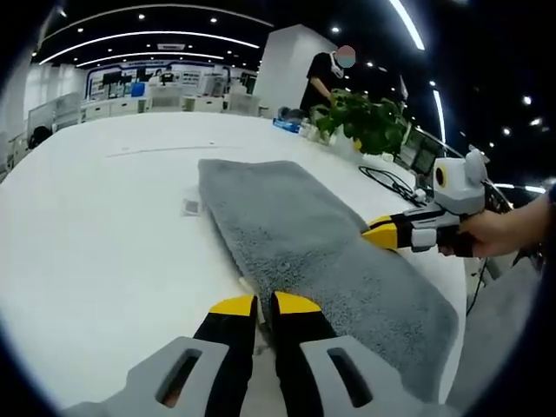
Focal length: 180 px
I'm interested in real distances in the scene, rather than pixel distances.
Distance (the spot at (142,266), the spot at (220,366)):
11 cm
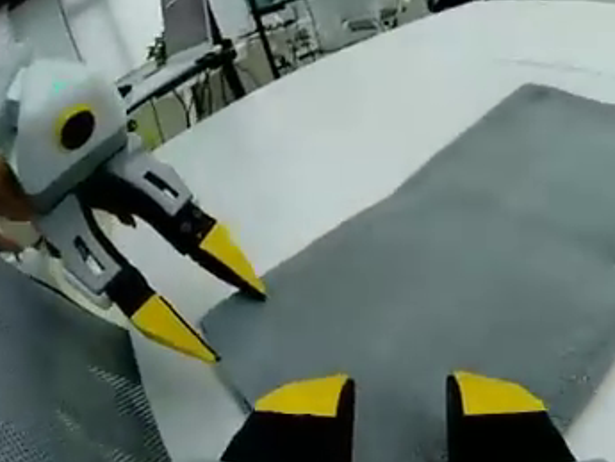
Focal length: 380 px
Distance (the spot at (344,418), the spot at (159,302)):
14 cm
